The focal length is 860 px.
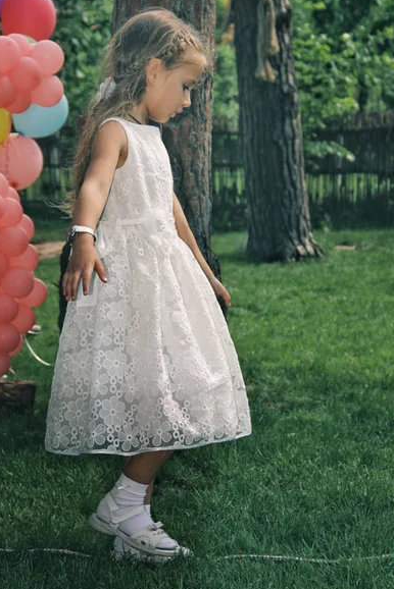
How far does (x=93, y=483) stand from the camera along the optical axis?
3376 millimetres

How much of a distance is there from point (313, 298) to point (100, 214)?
4787 mm

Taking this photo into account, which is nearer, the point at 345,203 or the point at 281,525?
the point at 281,525

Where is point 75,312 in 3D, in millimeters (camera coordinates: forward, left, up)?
(2774, 393, -58)

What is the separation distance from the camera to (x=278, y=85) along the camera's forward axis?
921 cm

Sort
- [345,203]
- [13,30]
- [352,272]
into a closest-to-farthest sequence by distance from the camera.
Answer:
[13,30], [352,272], [345,203]

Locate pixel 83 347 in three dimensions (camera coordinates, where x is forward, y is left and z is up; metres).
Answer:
(2.75, 0.36, -0.17)

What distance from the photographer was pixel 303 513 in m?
3.03

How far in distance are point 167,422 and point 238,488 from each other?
2.46 feet

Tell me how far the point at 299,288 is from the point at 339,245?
360 cm

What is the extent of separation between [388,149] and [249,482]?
37.0 feet

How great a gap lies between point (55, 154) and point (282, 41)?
745 cm

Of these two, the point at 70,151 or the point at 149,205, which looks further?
the point at 70,151

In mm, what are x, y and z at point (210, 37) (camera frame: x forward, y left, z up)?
(3982, -64, 1191)

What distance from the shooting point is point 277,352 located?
545 cm

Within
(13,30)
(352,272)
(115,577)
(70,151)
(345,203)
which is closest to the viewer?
(115,577)

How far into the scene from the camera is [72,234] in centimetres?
257

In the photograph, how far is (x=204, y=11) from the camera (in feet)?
13.0

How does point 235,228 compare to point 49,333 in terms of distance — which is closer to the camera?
point 49,333

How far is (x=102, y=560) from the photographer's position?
2709 mm

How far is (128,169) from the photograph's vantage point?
2.86m

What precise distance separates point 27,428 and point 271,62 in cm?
604

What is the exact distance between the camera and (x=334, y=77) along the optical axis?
42.5ft
